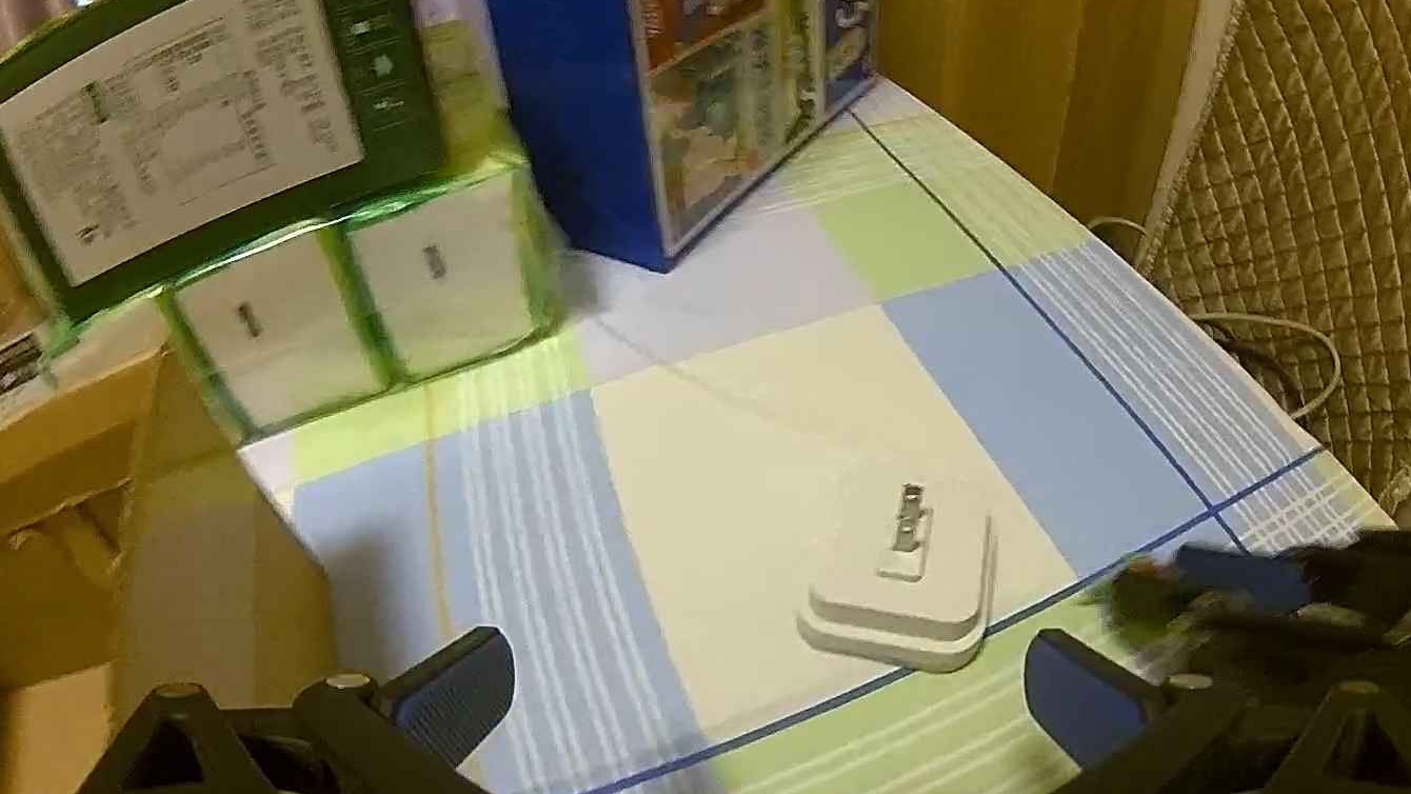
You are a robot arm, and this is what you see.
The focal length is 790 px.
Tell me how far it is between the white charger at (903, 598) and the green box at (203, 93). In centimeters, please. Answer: Around 31.7 cm.
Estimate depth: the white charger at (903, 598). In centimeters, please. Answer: Around 24.2 cm.
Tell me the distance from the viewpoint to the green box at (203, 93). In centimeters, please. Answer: Around 21.9 cm.
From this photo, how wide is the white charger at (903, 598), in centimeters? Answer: Around 5.8 cm.
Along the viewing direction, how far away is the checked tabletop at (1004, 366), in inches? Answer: Around 13.8 in.
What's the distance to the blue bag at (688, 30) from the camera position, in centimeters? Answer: Around 33.4 cm.
